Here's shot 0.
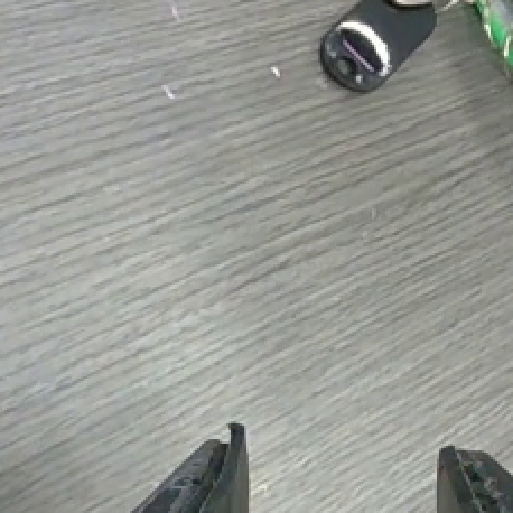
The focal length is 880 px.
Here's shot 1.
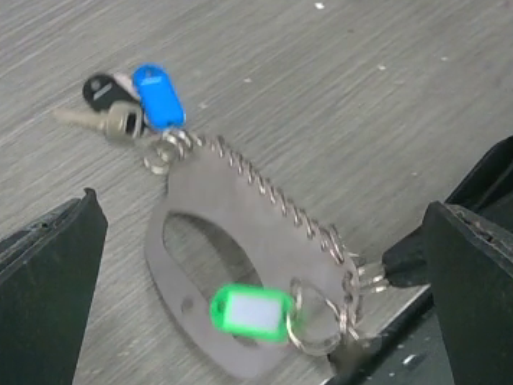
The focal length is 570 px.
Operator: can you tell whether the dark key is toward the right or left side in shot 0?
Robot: right
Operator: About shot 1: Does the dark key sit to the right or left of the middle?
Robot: left
